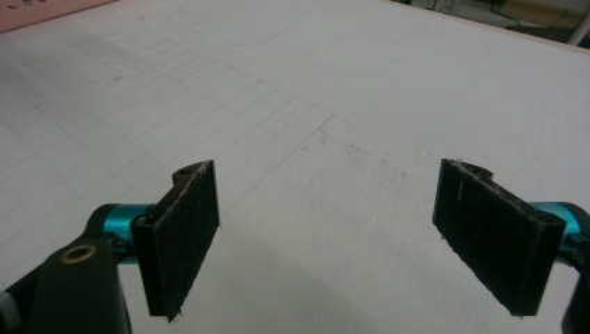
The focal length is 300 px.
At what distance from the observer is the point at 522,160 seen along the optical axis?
8.29 inches

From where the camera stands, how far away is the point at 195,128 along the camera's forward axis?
0.23 m

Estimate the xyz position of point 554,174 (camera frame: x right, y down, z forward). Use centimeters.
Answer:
(17.6, 0.5, 20.2)

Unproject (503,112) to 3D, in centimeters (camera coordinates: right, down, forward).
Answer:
(17.3, -4.6, 24.9)

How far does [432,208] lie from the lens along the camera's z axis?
181 mm

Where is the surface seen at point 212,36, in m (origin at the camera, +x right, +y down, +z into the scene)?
(-0.091, -0.146, 0.336)

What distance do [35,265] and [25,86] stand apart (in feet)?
0.63

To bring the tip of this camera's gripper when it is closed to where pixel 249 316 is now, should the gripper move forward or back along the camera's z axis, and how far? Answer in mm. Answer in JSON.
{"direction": "forward", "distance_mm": 26}

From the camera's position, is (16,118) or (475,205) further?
(16,118)

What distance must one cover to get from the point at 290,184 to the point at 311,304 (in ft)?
0.24

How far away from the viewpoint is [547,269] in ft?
0.21

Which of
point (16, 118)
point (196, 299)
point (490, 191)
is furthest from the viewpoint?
point (16, 118)

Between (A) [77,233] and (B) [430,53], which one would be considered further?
(B) [430,53]

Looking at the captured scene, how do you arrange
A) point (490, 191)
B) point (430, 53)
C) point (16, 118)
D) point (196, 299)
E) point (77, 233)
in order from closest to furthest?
point (490, 191)
point (196, 299)
point (77, 233)
point (16, 118)
point (430, 53)

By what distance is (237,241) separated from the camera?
0.538 feet

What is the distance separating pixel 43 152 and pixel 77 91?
0.08 metres

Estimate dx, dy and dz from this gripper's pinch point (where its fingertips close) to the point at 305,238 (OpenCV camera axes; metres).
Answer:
(-0.003, 0.031, 0.054)

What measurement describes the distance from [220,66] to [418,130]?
0.19m

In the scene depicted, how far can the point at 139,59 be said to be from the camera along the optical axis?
298 millimetres

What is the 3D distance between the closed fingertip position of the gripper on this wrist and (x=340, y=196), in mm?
77

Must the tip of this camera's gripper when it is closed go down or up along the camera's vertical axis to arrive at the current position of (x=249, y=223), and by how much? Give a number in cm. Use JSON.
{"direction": "down", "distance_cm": 2.3}

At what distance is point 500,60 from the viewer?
1.014ft

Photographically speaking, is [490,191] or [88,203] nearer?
[490,191]

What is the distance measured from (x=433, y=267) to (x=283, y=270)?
78mm

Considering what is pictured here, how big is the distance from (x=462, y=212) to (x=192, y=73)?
0.26m

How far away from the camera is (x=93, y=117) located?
234mm

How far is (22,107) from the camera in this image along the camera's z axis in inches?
9.51
